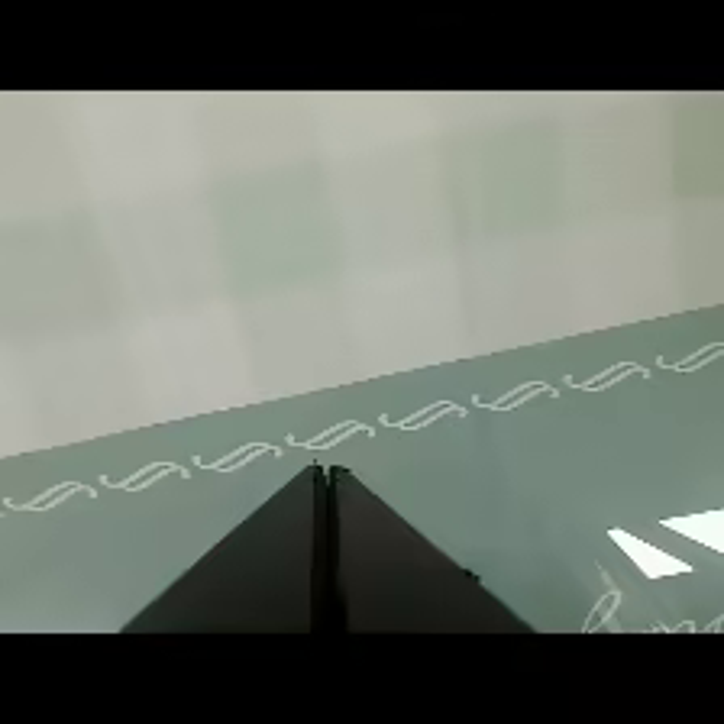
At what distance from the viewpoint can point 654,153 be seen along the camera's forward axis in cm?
26.8

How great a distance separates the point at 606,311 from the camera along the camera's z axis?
28.4cm

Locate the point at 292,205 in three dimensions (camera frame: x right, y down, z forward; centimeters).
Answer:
(-1.5, -5.8, 26.4)

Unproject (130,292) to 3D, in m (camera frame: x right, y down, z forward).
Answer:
(-0.071, -0.028, 0.269)

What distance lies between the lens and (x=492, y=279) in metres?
0.277

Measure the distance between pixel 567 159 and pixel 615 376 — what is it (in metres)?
0.083

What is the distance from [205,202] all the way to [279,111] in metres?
0.039

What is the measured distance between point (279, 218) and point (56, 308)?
0.083 metres

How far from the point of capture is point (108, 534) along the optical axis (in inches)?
11.61

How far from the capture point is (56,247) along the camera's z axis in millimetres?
262

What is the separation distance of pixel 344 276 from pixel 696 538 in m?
0.181

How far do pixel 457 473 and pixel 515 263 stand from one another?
8.3 cm

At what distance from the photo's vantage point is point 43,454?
0.283m

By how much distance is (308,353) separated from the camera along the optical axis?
28.0 centimetres

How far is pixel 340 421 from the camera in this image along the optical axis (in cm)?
28.9

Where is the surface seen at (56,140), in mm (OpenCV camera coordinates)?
(-92, -76, 253)

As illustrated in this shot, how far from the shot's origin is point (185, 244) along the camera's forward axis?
265 mm

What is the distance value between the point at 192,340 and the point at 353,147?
0.286ft
